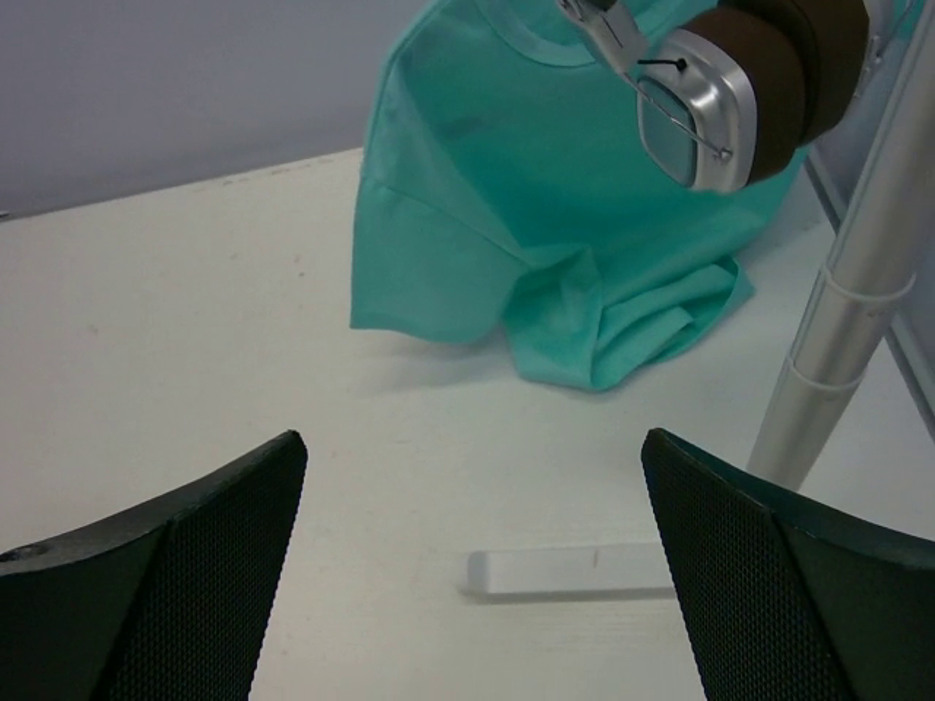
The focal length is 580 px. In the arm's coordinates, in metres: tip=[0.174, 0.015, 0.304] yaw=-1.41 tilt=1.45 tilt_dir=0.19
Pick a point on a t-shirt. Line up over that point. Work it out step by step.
T-shirt: pixel (482, 219)
Going straight down, the gripper lands at: (579, 614)
Error right in the picture ≈ -0.032 m
Error up in the picture ≈ 0.232 m
Picture right, in the arm's axes = (cos(yaw), sin(yaw)) = (cos(-1.41), sin(-1.41)) = (0.160, -0.987)
Picture up, in the arm's axes = (-sin(yaw), cos(yaw)) = (0.987, 0.160)
Move = error right * picture right + error up * picture up = -0.032 * (0.160, -0.987) + 0.232 * (0.987, 0.160) = (0.224, 0.069) m
Target = tip + move = (0.174, 0.015) + (0.224, 0.069) = (0.398, 0.084) m
Distance to move = sqrt(0.224^2 + 0.069^2) = 0.234 m
Already lined up (within 0.02 m)? 0.234 >= 0.02, so no
